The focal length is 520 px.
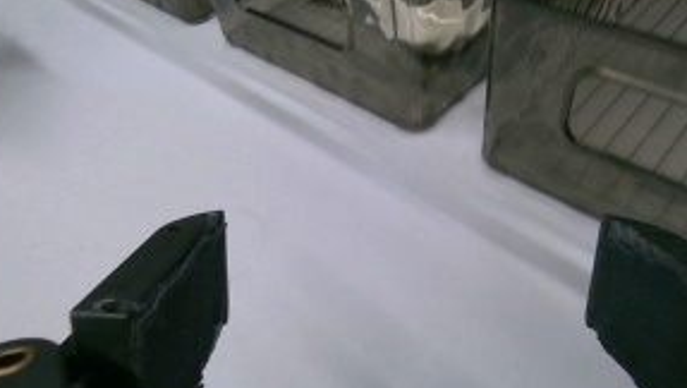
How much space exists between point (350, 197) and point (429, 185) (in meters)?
0.03

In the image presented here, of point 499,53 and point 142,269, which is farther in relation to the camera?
point 499,53

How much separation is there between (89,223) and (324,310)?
0.12 metres

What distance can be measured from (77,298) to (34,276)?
2.6 cm

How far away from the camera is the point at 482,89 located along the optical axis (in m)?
0.25

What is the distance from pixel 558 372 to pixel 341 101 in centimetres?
15.7

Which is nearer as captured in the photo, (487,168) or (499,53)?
(499,53)

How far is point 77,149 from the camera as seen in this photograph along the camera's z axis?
0.26m

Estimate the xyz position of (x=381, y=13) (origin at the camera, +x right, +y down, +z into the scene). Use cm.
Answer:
(1.5, -6.9, 19.9)

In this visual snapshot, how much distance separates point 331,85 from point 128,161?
104 mm

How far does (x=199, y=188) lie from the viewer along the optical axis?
0.23 m

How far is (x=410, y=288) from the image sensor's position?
0.595 feet

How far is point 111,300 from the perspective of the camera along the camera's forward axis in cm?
6.6

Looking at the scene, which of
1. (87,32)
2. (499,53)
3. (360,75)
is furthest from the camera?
(87,32)

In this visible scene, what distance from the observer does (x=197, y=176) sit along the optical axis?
23.7 centimetres

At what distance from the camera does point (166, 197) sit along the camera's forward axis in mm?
231

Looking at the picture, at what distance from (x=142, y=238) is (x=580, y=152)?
17.2 centimetres

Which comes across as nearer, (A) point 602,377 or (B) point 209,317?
(B) point 209,317

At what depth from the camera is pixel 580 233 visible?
0.608ft

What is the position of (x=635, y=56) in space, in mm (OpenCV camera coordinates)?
(79, -37, 139)

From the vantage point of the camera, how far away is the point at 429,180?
213 millimetres

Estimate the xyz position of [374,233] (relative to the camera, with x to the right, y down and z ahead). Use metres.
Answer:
(0.012, 0.015, 0.200)

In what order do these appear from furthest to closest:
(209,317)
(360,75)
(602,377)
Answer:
(360,75)
(602,377)
(209,317)
